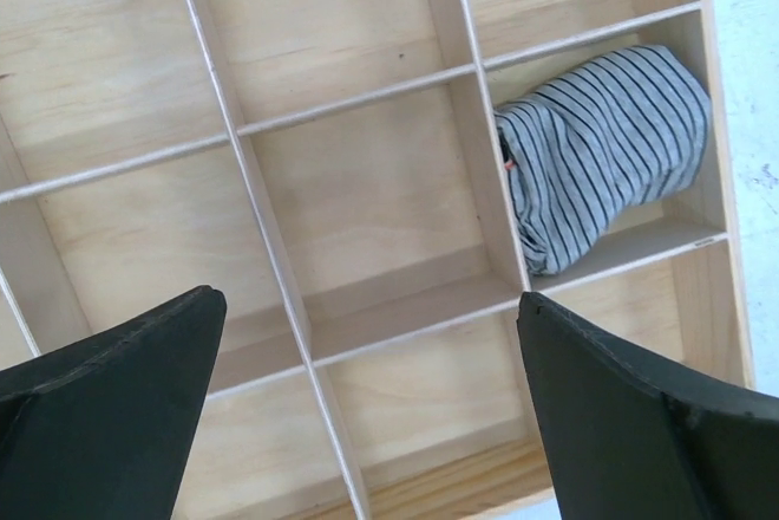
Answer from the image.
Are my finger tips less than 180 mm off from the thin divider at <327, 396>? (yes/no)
Yes.

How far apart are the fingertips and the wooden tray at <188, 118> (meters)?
0.157 m.

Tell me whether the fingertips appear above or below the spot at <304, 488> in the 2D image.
Above.

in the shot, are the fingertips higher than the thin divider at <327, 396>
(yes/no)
Yes.

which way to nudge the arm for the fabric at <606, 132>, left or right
Right.

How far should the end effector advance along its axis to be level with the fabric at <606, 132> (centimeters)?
11.2 cm.

